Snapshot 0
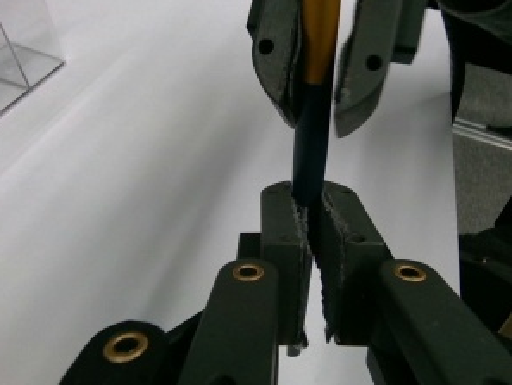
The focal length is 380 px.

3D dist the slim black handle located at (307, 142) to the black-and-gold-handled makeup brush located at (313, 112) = 7mm
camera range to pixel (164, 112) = 279mm
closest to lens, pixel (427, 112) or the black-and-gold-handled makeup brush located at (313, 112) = the black-and-gold-handled makeup brush located at (313, 112)
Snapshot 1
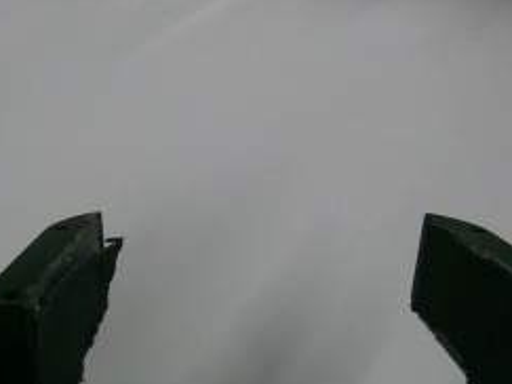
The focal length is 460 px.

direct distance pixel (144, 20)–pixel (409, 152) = 180mm
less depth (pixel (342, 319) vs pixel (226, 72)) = pixel (342, 319)
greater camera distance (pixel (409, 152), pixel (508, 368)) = pixel (409, 152)
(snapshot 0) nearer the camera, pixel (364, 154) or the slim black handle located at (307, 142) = the slim black handle located at (307, 142)
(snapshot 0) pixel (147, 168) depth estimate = 247mm
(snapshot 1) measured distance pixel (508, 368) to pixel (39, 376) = 75mm
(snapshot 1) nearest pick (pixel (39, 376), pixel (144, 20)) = pixel (39, 376)
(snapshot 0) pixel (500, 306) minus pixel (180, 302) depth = 117mm
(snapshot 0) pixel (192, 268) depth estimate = 209mm
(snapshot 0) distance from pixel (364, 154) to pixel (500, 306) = 187mm
